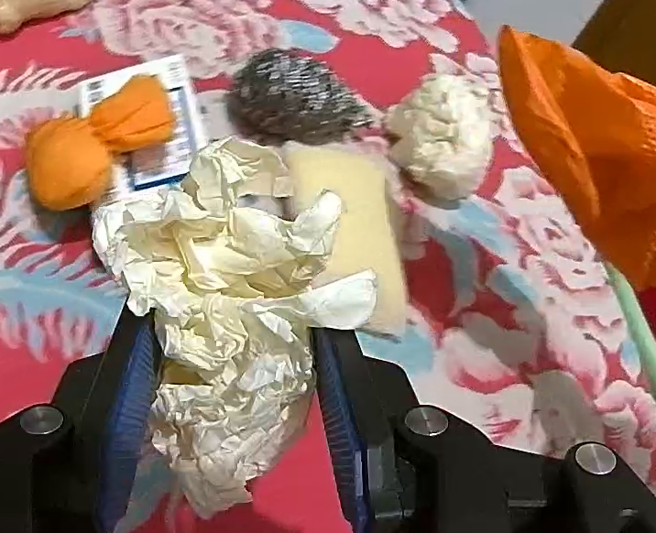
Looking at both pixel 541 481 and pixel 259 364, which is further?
pixel 259 364

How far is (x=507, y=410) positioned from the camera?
25.0 cm

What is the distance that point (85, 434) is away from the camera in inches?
2.96

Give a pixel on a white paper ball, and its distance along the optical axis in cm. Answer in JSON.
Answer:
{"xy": [442, 136], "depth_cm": 28.1}

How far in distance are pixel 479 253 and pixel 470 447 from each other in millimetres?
223

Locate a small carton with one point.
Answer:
(179, 107)

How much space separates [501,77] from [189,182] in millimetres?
118

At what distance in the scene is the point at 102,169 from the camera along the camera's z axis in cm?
18.5

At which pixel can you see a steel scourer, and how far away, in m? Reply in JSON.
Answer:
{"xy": [295, 95], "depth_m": 0.251}

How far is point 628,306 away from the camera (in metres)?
0.349

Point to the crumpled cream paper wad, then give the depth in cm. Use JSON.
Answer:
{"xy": [231, 283], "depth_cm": 10.7}

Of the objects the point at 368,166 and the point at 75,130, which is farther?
the point at 368,166

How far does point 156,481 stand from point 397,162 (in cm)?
20.5

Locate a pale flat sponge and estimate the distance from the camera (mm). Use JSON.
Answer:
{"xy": [359, 237], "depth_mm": 239}

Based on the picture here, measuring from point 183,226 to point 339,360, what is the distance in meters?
0.038

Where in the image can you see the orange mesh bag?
(620,164)

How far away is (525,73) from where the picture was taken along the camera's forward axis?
16.6cm

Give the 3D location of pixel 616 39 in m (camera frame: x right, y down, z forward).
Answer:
(0.693, -0.485, 1.121)

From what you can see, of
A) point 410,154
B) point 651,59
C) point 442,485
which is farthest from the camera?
point 651,59

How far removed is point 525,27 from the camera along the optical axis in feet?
4.215

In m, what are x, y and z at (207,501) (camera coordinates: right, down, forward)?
(-0.025, 0.053, 0.116)

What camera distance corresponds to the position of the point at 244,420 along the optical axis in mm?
106

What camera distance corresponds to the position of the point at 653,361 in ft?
1.086
